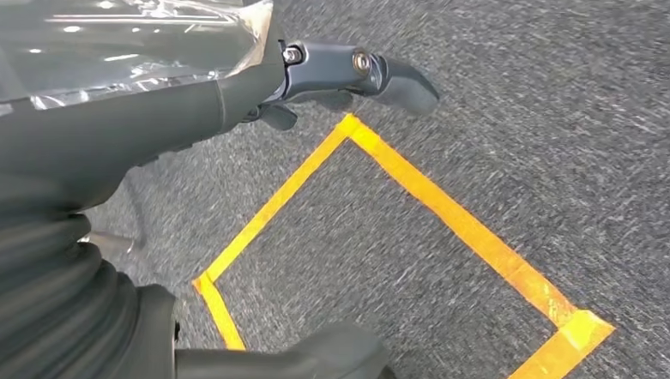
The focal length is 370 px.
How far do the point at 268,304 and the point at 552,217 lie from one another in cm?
43.7

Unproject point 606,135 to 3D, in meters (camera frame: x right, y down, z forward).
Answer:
(0.304, -0.061, 0.405)

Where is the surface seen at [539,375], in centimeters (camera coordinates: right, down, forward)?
(22.3, 20.3, 39.4)

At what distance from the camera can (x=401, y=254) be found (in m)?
0.506

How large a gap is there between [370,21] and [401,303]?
0.447 metres

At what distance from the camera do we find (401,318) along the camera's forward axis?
0.487 meters

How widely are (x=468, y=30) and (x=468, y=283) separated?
34.7 centimetres

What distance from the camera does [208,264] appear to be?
707 mm

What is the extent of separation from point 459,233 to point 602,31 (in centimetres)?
29.2

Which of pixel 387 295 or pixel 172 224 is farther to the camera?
pixel 172 224

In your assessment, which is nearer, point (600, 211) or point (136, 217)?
point (600, 211)

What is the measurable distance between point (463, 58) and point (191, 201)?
1.887ft

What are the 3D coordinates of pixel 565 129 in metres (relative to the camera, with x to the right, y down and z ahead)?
(0.272, -0.071, 0.428)

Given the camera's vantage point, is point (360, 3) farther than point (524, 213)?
Yes

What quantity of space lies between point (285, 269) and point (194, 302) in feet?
0.750

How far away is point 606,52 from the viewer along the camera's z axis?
0.420 metres

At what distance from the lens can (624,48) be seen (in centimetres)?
41.1

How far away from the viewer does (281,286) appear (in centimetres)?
60.1

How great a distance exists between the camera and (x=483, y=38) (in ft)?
1.653

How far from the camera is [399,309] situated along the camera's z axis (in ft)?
1.610

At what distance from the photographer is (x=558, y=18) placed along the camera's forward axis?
0.455m
